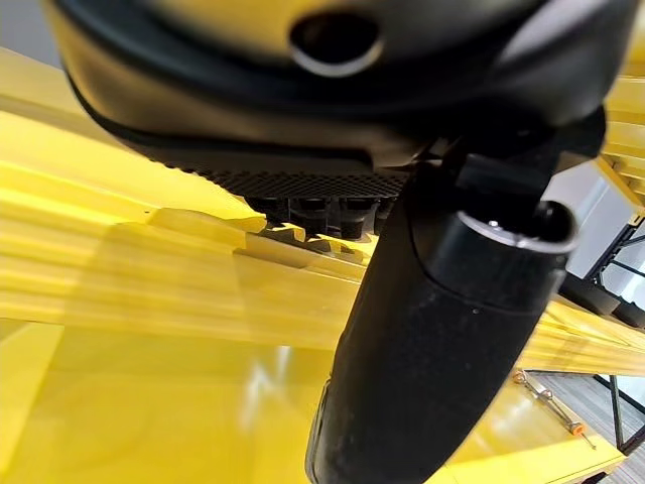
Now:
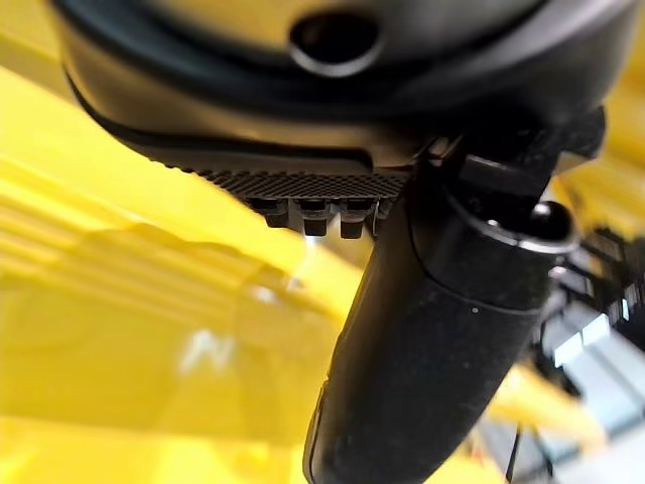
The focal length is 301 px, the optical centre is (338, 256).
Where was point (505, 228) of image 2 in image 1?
on the gripper
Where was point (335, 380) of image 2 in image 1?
on the gripper
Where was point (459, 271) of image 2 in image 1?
on the gripper
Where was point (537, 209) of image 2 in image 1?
on the gripper
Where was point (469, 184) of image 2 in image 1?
on the gripper
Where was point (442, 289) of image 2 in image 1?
on the gripper
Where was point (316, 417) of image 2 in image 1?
on the gripper
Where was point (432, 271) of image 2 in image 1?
on the gripper
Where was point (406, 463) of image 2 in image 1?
on the gripper
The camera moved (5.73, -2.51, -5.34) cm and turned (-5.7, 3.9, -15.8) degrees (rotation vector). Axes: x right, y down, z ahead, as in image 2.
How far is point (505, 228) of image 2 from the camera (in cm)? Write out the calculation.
In image 1: it moves with the camera, so can't triangulate
Depth: about 5.7 cm
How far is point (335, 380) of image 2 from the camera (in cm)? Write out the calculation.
In image 1: it moves with the camera, so can't triangulate
Depth: about 9.6 cm
